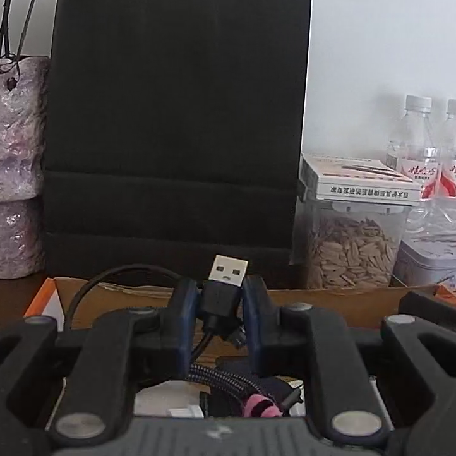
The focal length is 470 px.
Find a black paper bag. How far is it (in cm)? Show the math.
Pixel: (175, 90)
Edge pixels: (49, 82), (303, 96)
Size in pixels = sqrt((303 - 49)**2 + (96 - 82)**2) = 254 px
Actual size ~ 24.6 cm
Depth = focal length * actual size / size in pixels = 470 * 24.6 / 254 = 45.5 cm
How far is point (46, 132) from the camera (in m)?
0.445
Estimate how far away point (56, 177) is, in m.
0.453
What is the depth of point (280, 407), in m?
0.232
